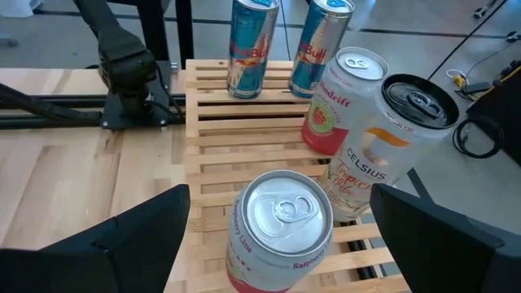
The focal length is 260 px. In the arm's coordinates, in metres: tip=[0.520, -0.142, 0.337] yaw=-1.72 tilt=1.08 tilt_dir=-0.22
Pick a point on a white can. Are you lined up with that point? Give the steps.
White can: pixel (281, 223)
Spot straight below the gripper: (265, 238)
Gap right in the picture ≈ 0.009 m
Gap up in the picture ≈ 0.009 m
Picture right, in the arm's axes = (cos(yaw), sin(yaw)) = (cos(-1.72), sin(-1.72)) = (-0.149, -0.989)
Picture up, in the arm's axes = (-sin(yaw), cos(yaw)) = (0.989, -0.149)
Move = gap right * picture right + gap up * picture up = 0.009 * (-0.149, -0.989) + 0.009 * (0.989, -0.149) = (0.008, -0.010) m
Goal = tip + move = (0.520, -0.142) + (0.008, -0.010) = (0.528, -0.152) m
Length of the move = sqrt(0.008^2 + (-0.010)^2) = 0.013 m
Lined up (within 0.02 m)? 0.013 < 0.02, so yes
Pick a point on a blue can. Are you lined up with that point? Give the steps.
Blue can: pixel (254, 12)
Spot straight below the gripper: (265, 238)
Gap right in the picture ≈ -0.011 m
Gap up in the picture ≈ 0.238 m
Picture right, in the arm's axes = (cos(yaw), sin(yaw)) = (cos(-1.72), sin(-1.72)) = (-0.149, -0.989)
Picture up, in the arm's axes = (-sin(yaw), cos(yaw)) = (0.989, -0.149)
Move = gap right * picture right + gap up * picture up = -0.011 * (-0.149, -0.989) + 0.238 * (0.989, -0.149) = (0.237, -0.025) m
Goal = tip + move = (0.520, -0.142) + (0.237, -0.025) = (0.757, -0.167) m
Length of the move = sqrt(0.237^2 + (-0.025)^2) = 0.238 m
Lined up (within 0.02 m)? 0.238 >= 0.02, so no
